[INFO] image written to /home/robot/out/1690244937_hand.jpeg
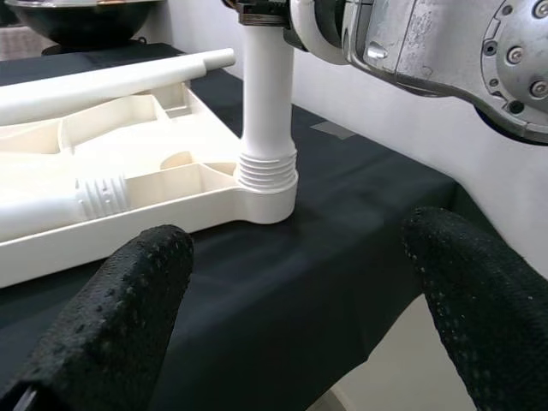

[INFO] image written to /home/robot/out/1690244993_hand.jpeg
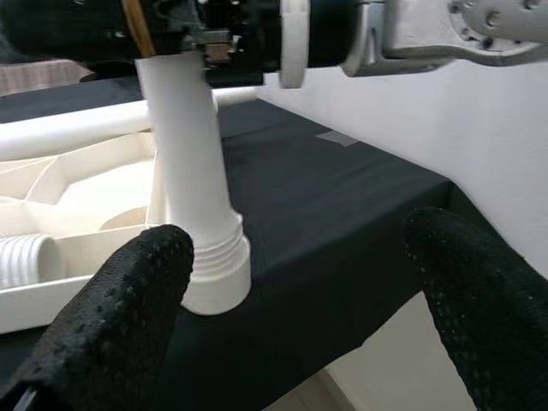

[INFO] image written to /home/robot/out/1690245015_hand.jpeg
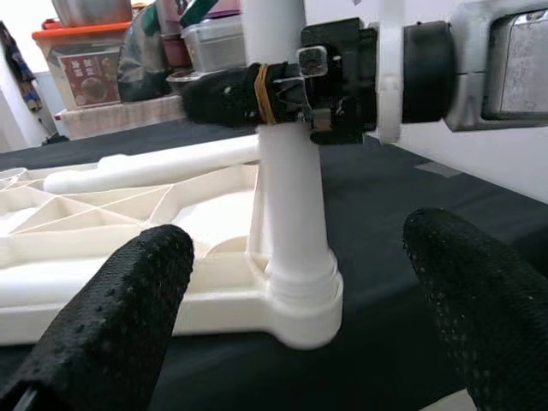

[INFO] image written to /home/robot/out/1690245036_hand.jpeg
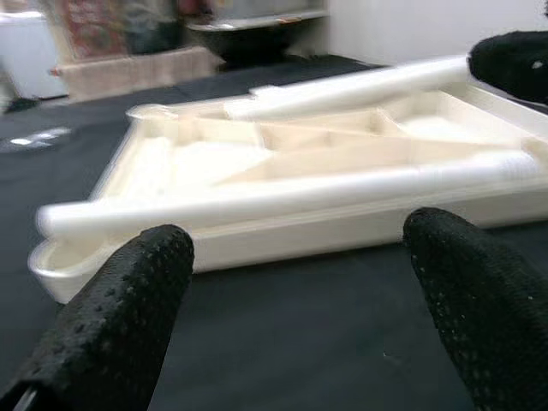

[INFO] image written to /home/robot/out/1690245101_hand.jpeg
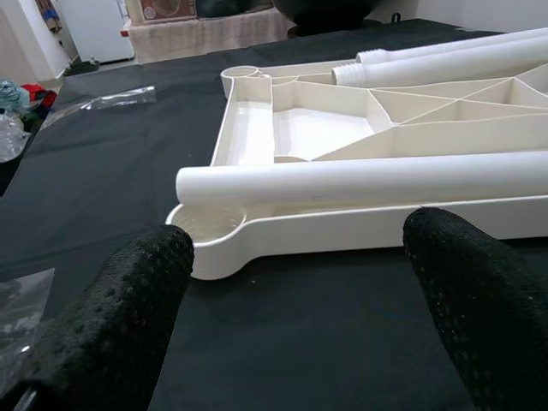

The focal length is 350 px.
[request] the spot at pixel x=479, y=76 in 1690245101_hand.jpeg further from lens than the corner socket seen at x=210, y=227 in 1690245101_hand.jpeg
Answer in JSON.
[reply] {"value": true}
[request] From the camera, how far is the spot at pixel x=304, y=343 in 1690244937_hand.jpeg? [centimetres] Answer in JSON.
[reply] {"value_cm": 25.6}
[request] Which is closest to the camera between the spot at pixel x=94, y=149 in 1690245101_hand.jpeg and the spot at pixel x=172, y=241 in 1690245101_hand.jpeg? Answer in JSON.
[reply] {"value": "spot at pixel x=172, y=241 in 1690245101_hand.jpeg"}
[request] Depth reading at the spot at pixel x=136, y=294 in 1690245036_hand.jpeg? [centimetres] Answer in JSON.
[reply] {"value_cm": 6.6}
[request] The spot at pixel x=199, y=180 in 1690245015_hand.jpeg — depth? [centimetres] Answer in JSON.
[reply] {"value_cm": 44.1}
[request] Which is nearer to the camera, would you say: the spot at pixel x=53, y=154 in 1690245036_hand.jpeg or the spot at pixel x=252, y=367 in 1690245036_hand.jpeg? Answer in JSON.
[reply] {"value": "spot at pixel x=252, y=367 in 1690245036_hand.jpeg"}
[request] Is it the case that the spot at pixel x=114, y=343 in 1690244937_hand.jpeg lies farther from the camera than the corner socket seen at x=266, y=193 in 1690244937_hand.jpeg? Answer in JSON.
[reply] {"value": false}
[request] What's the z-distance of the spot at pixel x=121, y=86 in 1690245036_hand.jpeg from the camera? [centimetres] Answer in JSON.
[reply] {"value_cm": 104.1}
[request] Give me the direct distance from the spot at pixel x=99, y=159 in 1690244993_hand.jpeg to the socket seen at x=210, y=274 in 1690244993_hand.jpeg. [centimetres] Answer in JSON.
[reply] {"value_cm": 27.3}
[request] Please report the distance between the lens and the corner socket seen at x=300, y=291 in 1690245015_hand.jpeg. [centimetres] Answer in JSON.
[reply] {"value_cm": 22.1}
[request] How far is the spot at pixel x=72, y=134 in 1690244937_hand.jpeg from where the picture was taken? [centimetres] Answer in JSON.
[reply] {"value_cm": 37.3}
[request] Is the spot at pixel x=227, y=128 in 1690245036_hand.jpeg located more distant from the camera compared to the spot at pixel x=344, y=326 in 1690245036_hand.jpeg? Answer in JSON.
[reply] {"value": true}
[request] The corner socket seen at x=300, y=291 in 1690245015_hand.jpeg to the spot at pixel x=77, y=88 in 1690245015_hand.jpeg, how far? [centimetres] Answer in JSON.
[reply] {"value_cm": 119.6}
